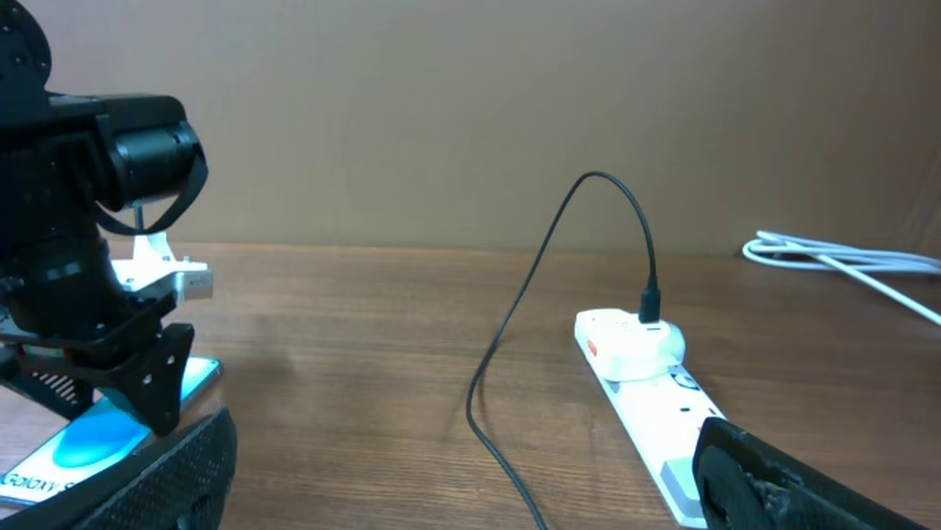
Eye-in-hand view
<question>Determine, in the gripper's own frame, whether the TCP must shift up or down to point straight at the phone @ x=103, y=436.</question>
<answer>down</answer>
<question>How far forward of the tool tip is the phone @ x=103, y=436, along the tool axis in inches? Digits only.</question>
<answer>6.8</answer>
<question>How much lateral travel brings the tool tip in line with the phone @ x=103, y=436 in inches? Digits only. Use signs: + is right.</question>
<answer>-9.9</answer>
